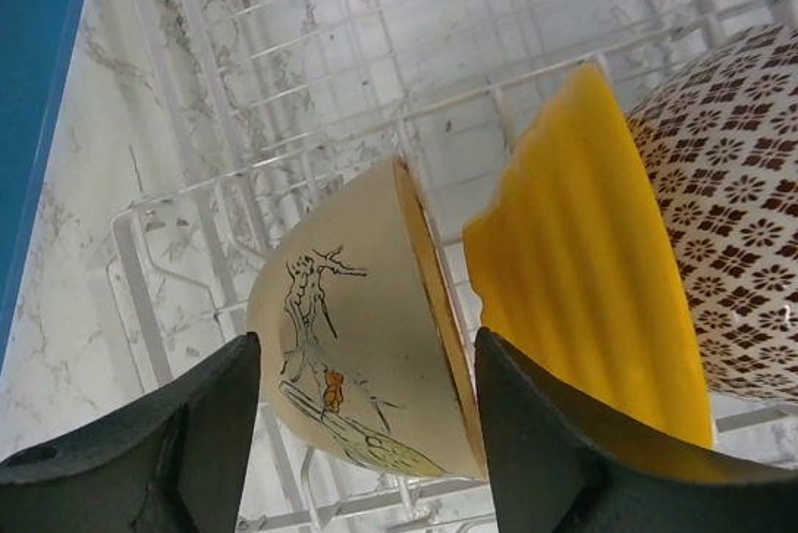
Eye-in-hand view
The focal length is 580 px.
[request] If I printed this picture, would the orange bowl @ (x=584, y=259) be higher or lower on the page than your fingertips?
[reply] higher
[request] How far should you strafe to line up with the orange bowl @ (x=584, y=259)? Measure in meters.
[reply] 0.053 meters to the right
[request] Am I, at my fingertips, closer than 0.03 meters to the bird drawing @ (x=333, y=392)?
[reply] yes
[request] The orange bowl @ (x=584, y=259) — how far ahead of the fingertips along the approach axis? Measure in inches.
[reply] 0.4 inches
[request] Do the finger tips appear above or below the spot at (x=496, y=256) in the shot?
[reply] below
